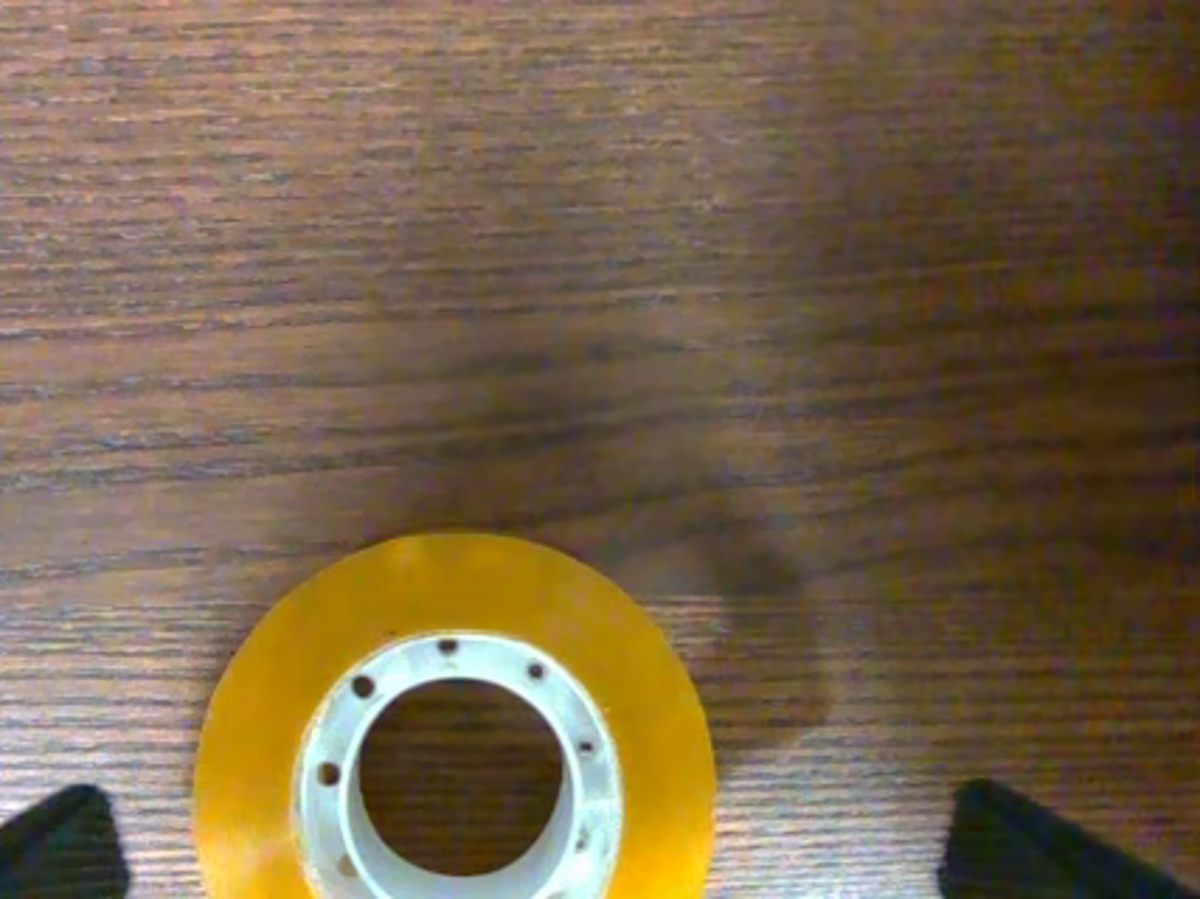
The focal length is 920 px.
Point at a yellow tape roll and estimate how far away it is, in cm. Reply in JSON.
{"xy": [661, 802], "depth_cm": 9.6}
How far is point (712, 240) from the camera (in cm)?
11.6
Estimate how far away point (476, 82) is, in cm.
11.3
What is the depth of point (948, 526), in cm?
11.8
